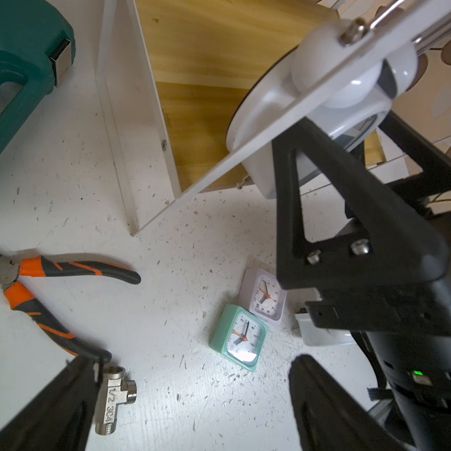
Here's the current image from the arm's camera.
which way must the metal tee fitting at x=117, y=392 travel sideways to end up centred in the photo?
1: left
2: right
2: right
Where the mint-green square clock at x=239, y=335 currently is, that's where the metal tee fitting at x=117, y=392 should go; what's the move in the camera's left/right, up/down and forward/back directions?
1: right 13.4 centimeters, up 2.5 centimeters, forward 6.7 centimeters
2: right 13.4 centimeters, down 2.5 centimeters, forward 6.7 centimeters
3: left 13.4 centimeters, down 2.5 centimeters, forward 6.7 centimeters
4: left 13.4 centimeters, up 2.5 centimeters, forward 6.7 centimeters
1: right 13.4 centimeters, up 2.5 centimeters, forward 6.7 centimeters
